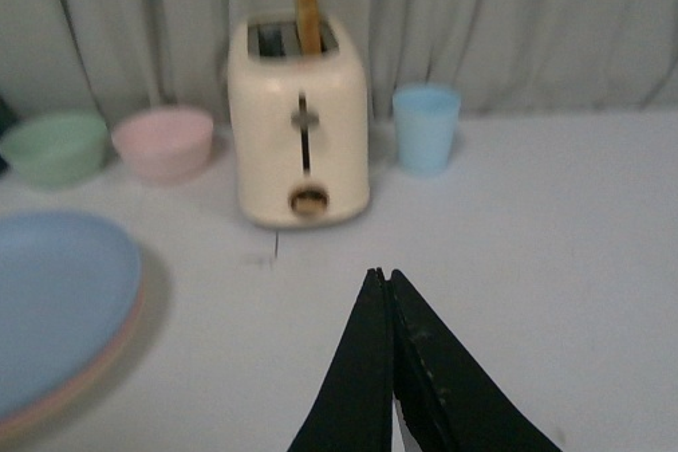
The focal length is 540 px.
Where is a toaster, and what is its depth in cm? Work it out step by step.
Location: (296, 105)
Opposite edges: (231, 124), (366, 115)
Apparent size = √((366 - 231)² + (124 - 115)²) = 135 px
Real size ≈ 12.3 cm
Distance = focal length · real size / apparent size = 540 · 12.3 / 135 = 49.2 cm
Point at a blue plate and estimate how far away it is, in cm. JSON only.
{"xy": [4, 307], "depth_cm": 44.4}
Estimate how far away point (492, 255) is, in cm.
49.3
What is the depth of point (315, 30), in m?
0.507
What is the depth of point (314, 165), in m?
0.482
